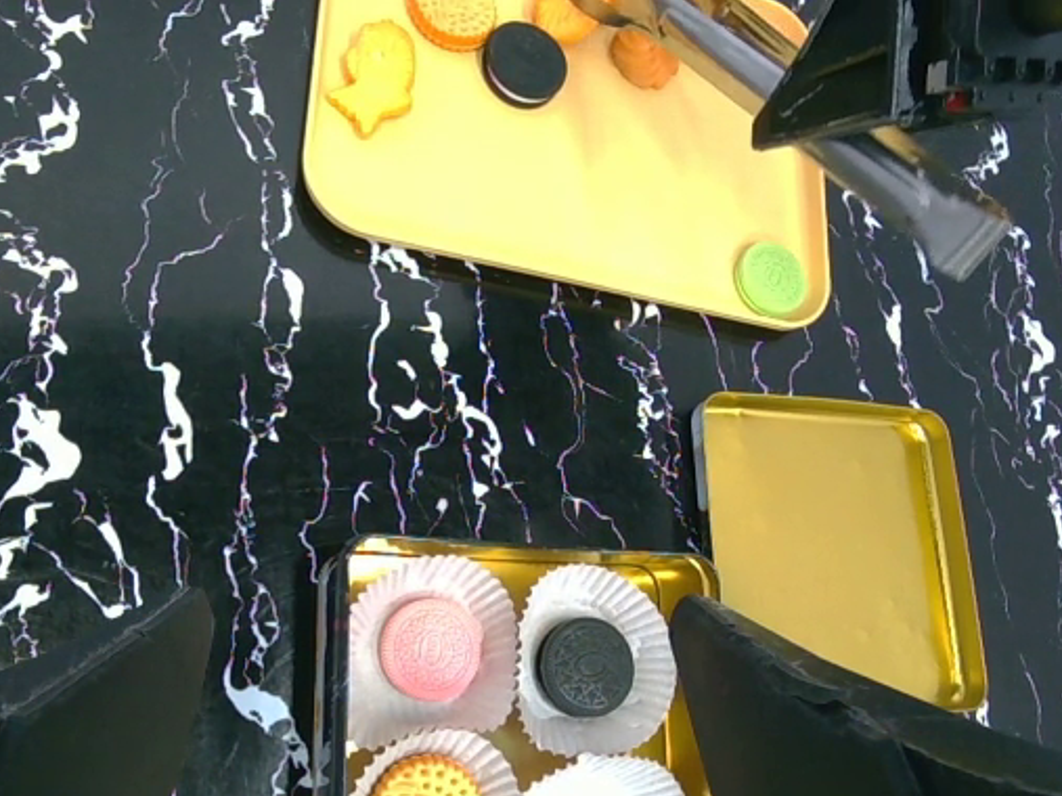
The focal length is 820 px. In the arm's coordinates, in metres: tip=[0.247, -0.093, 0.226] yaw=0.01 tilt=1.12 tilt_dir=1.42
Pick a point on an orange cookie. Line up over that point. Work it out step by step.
Orange cookie: pixel (428, 794)
Spot straight below the gripper: (286, 659)
Error right in the picture ≈ 0.058 m
Error up in the picture ≈ -0.055 m
Picture right, in the arm's axes = (cos(yaw), sin(yaw)) = (cos(0.01), sin(0.01)) = (1.000, 0.010)
Picture up, in the arm's axes = (-sin(yaw), cos(yaw)) = (-0.010, 1.000)
Move = error right × picture right + error up × picture up = 0.058 × (1.000, 0.010) + (-0.055) × (-0.010, 1.000) = (0.059, -0.054) m
Target = tip + move = (0.247, -0.093) + (0.059, -0.054) = (0.306, -0.147) m
Distance to move = √(0.059² + (-0.054)²) = 0.080 m
Lined up already (within 0.02 m)? 0.080 ≥ 0.02, so no
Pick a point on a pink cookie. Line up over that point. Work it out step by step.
Pink cookie: pixel (432, 635)
Spot straight below the gripper: (286, 659)
Error right in the picture ≈ 0.060 m
Error up in the picture ≈ 0.011 m
Picture right, in the arm's axes = (cos(yaw), sin(yaw)) = (cos(0.01), sin(0.01)) = (1.000, 0.010)
Picture up, in the arm's axes = (-sin(yaw), cos(yaw)) = (-0.010, 1.000)
Move = error right × picture right + error up × picture up = 0.060 × (1.000, 0.010) + 0.011 × (-0.010, 1.000) = (0.060, 0.012) m
Target = tip + move = (0.247, -0.093) + (0.060, 0.012) = (0.307, -0.081) m
Distance to move = √(0.060² + 0.012²) = 0.061 m
Lined up already (within 0.02 m)? 0.061 ≥ 0.02, so no
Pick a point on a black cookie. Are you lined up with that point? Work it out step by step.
Black cookie: pixel (585, 662)
Spot straight below the gripper: (286, 659)
Error right in the picture ≈ 0.133 m
Error up in the picture ≈ 0.002 m
Picture right, in the arm's axes = (cos(yaw), sin(yaw)) = (cos(0.01), sin(0.01)) = (1.000, 0.010)
Picture up, in the arm's axes = (-sin(yaw), cos(yaw)) = (-0.010, 1.000)
Move = error right × picture right + error up × picture up = 0.133 × (1.000, 0.010) + 0.002 × (-0.010, 1.000) = (0.133, 0.003) m
Target = tip + move = (0.247, -0.093) + (0.133, 0.003) = (0.380, -0.090) m
Distance to move = √(0.133² + 0.003²) = 0.133 m
Lined up (within 0.02 m)? 0.133 ≥ 0.02, so no
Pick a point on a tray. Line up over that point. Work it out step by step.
Tray: pixel (618, 187)
Spot straight below the gripper: (286, 659)
Error right in the picture ≈ 0.166 m
Error up in the picture ≈ 0.261 m
Picture right, in the arm's axes = (cos(yaw), sin(yaw)) = (cos(0.01), sin(0.01)) = (1.000, 0.010)
Picture up, in the arm's axes = (-sin(yaw), cos(yaw)) = (-0.010, 1.000)
Move = error right × picture right + error up × picture up = 0.166 × (1.000, 0.010) + 0.261 × (-0.010, 1.000) = (0.163, 0.263) m
Target = tip + move = (0.247, -0.093) + (0.163, 0.263) = (0.410, 0.170) m
Distance to move = √(0.163² + 0.263²) = 0.309 m
Lined up already (within 0.02 m)? 0.309 ≥ 0.02, so no
